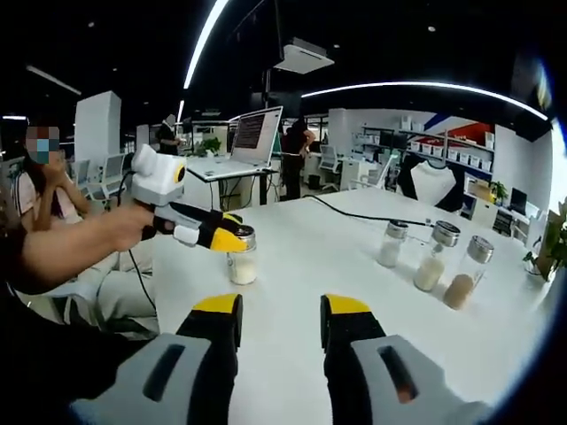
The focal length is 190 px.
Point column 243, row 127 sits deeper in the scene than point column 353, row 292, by 57.3 centimetres.
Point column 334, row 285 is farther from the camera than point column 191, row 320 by 22.2 centimetres.
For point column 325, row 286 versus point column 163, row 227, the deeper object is point column 325, row 286.
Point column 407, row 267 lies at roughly 32.0 centimetres from the camera.
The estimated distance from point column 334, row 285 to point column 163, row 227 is 27.5 centimetres.
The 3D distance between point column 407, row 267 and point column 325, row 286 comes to 20.1 centimetres.
